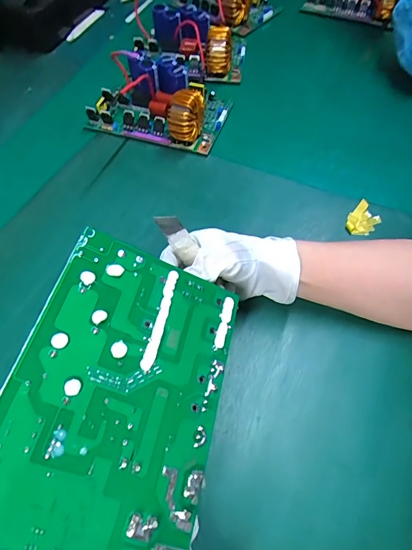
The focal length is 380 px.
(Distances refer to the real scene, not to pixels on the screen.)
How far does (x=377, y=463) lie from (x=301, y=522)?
85mm

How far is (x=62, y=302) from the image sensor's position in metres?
0.259

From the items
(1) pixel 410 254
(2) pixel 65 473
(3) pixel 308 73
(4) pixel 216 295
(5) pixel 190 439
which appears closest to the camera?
(2) pixel 65 473

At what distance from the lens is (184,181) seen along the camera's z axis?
1.645 ft

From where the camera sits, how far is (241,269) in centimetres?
33.9

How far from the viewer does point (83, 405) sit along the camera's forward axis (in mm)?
236

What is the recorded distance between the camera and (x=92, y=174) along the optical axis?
0.517 meters

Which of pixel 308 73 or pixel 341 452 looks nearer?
pixel 341 452

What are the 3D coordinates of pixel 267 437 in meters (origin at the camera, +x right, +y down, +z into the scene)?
(0.057, 0.149, 0.347)

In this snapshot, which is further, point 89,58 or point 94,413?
point 89,58

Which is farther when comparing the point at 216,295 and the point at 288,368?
the point at 288,368

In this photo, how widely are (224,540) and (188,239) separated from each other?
24.8 cm

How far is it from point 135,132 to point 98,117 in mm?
60

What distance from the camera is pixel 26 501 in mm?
205

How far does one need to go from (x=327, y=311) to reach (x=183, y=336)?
0.182 m

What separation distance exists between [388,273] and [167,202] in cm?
28.0

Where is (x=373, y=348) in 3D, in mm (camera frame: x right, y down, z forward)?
(170, 75, 384)

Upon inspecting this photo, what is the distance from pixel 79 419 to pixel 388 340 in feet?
1.012

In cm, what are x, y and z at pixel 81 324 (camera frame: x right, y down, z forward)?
(-8.4, 3.4, 25.6)

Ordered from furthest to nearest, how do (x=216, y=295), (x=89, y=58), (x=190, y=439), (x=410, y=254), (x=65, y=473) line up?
(x=89, y=58) → (x=410, y=254) → (x=216, y=295) → (x=190, y=439) → (x=65, y=473)

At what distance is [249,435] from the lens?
0.348 m

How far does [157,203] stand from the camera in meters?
0.495

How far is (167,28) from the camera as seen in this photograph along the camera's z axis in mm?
644
